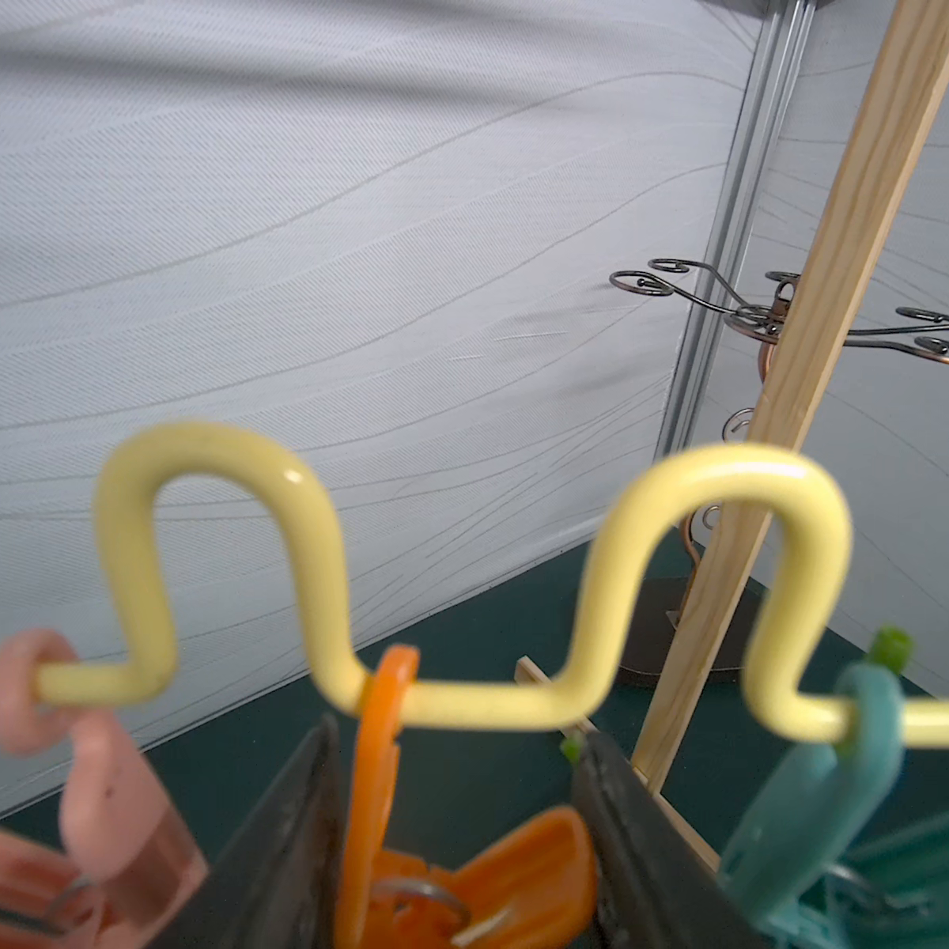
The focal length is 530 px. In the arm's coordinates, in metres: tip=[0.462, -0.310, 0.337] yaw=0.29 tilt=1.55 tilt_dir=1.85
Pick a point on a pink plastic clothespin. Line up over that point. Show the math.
Pink plastic clothespin: pixel (129, 841)
Where the gripper would land: (461, 760)
Offset right in the picture ~ -0.054 m
Offset up in the picture ~ -0.011 m
Picture right, in the arm's axes = (cos(yaw), sin(yaw)) = (cos(0.29), sin(0.29)) = (0.958, 0.286)
Picture up, in the arm's axes = (-sin(yaw), cos(yaw)) = (-0.286, 0.958)
Move = offset right * picture right + offset up * picture up = -0.054 * (0.958, 0.286) + (-0.011) * (-0.286, 0.958) = (-0.049, -0.026) m
Goal = tip + move = (0.462, -0.310) + (-0.049, -0.026) = (0.413, -0.336) m
Length of the move = sqrt((-0.049)**2 + (-0.026)**2) = 0.055 m
Lined up already (within 0.02 m)? 0.055 >= 0.02, so no
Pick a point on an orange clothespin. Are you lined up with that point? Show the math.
Orange clothespin: pixel (519, 897)
Where the gripper would land: (461, 760)
Offset right in the picture ~ 0.009 m
Offset up in the picture ~ -0.018 m
Picture right, in the arm's axes = (cos(yaw), sin(yaw)) = (cos(0.29), sin(0.29)) = (0.958, 0.286)
Picture up, in the arm's axes = (-sin(yaw), cos(yaw)) = (-0.286, 0.958)
Move = offset right * picture right + offset up * picture up = 0.009 * (0.958, 0.286) + (-0.018) * (-0.286, 0.958) = (0.014, -0.015) m
Goal = tip + move = (0.462, -0.310) + (0.014, -0.015) = (0.476, -0.325) m
Length of the move = sqrt(0.014**2 + (-0.015)**2) = 0.021 m
Lined up (within 0.02 m)? 0.021 >= 0.02, so no
